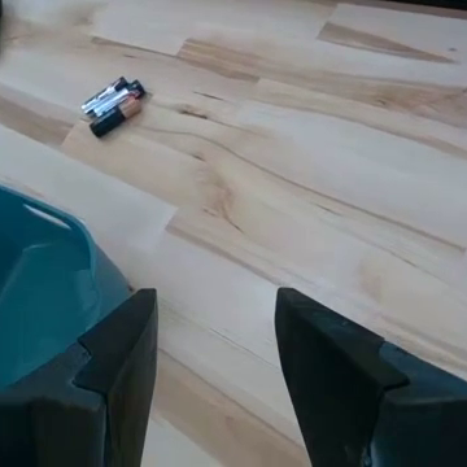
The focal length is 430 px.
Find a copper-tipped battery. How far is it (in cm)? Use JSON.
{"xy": [130, 108], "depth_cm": 38.4}
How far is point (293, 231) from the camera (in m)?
0.291
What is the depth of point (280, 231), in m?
0.295
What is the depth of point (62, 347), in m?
0.316
